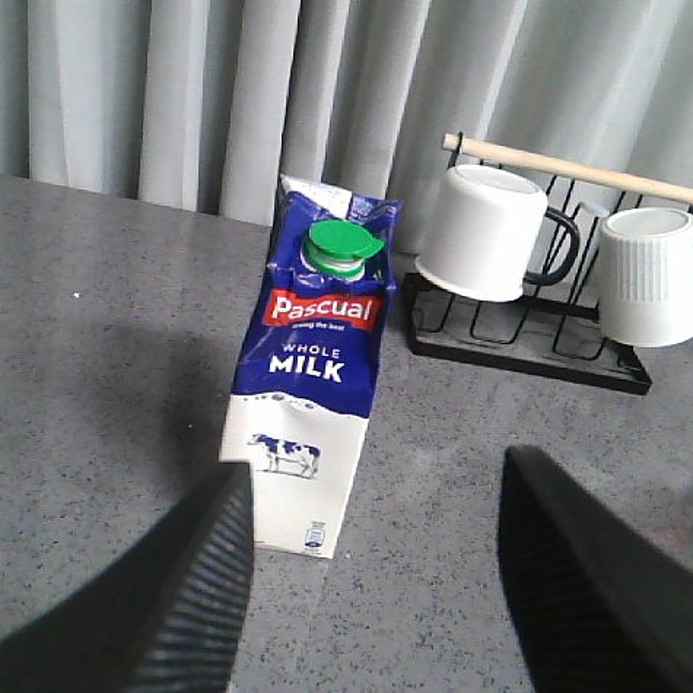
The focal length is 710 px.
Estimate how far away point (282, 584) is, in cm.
39.5
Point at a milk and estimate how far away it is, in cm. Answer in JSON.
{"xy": [307, 382], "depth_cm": 35.9}
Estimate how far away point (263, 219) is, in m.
0.78
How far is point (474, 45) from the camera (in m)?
0.73
